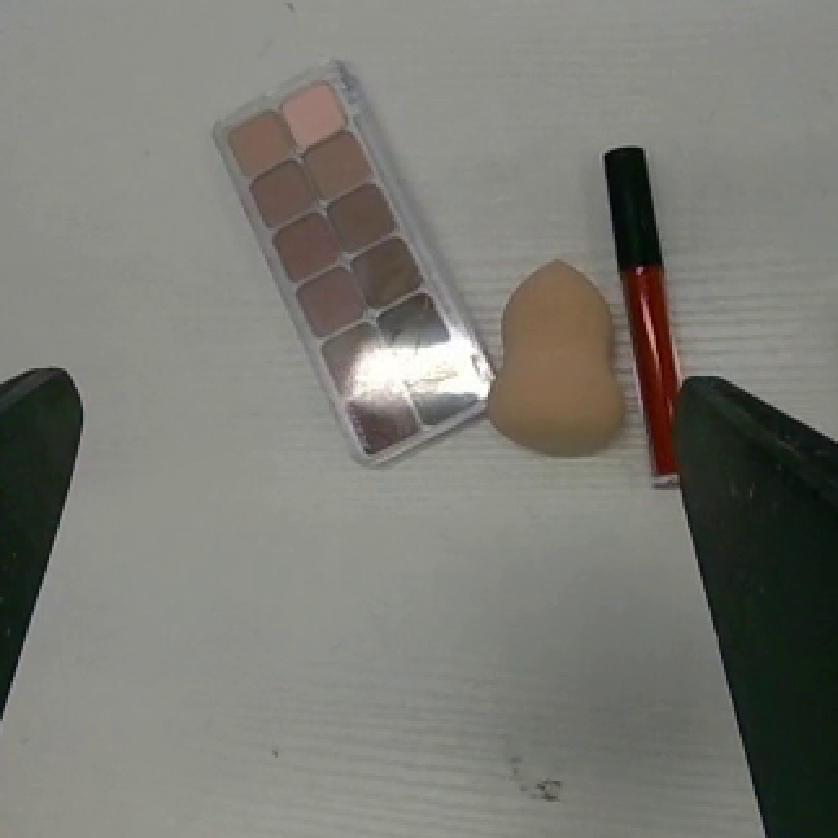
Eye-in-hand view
- To tow the long palette located at [351, 263] farther from the sponge located at [559, 367], which way should the robot drag it, left or right?
- left
- With the photo rotated by two full turns, is the sponge located at [559, 367] to the left or right of the long palette located at [351, 263]?
- right
